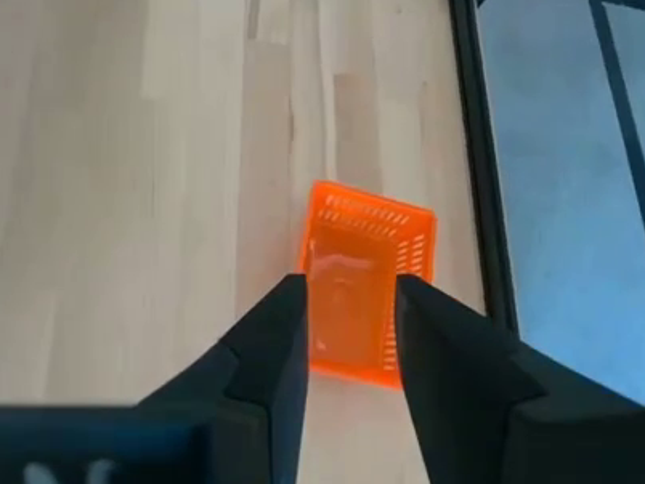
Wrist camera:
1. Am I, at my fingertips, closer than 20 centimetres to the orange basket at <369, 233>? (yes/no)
no
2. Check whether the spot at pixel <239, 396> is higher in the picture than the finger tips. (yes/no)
no
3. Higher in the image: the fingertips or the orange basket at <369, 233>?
the orange basket at <369, 233>
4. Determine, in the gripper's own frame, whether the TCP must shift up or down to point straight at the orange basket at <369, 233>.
down
